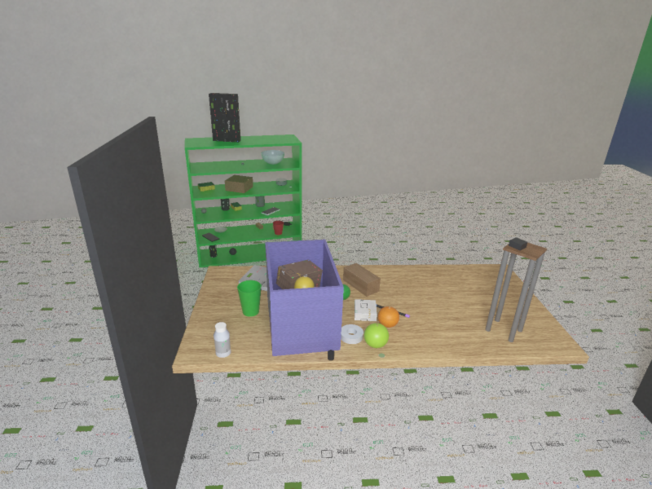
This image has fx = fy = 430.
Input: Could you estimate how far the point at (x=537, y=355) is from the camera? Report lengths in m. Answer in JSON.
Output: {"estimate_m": 1.28}
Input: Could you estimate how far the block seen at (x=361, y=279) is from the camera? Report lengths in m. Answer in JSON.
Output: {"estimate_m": 1.54}
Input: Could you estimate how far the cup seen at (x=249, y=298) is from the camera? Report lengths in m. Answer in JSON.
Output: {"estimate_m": 1.38}
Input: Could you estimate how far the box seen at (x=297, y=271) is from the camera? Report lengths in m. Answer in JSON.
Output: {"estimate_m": 1.35}
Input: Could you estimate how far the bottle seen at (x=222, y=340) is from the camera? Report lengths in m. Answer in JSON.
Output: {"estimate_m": 1.21}
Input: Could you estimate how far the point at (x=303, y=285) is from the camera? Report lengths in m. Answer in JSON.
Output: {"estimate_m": 1.24}
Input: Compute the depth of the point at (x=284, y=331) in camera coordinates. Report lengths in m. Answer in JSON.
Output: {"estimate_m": 1.22}
